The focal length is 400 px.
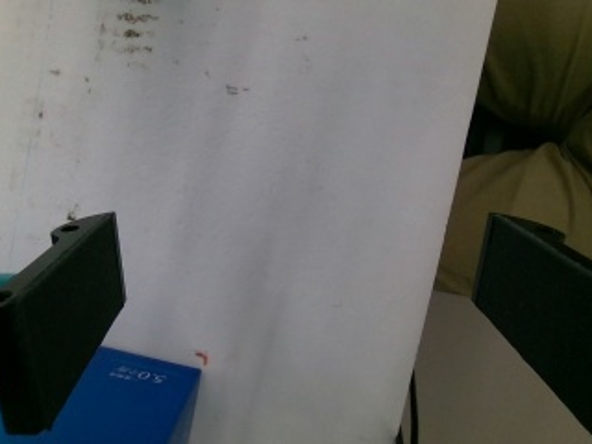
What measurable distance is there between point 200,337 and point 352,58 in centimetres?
22.0

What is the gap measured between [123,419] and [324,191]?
18.4 centimetres

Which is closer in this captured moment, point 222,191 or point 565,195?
point 222,191

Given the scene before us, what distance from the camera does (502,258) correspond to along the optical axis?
0.314 feet

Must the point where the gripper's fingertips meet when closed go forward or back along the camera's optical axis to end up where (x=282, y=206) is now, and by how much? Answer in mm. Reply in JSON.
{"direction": "forward", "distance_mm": 164}

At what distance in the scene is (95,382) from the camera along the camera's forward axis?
0.780 ft

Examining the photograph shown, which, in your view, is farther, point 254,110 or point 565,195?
point 565,195

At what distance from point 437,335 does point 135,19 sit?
0.569 m

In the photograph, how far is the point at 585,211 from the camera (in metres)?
0.399

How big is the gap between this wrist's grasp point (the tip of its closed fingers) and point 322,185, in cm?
16.8

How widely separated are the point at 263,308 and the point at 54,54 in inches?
9.11

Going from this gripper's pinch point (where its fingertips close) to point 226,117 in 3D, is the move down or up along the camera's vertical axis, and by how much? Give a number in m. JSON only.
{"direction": "up", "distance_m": 0.078}

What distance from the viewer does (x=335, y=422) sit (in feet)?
0.928

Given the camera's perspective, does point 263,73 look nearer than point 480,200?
Yes

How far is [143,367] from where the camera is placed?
0.863 ft

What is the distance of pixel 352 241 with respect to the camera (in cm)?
28.0

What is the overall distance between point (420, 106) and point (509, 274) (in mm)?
210

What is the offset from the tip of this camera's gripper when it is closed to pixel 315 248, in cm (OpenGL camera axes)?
(1.2, -1.2, -16.6)

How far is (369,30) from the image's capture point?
0.275 meters

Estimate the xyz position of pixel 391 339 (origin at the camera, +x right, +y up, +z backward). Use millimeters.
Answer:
(65, -81, -283)

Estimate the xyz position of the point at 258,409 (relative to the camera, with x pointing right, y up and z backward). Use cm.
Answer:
(-2.7, -13.2, -28.0)

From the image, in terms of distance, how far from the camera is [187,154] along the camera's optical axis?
27.3cm

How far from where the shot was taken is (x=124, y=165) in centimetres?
27.1

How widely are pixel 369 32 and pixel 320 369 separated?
0.233 metres

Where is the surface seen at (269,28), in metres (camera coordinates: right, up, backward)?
(-0.019, 0.132, -0.272)
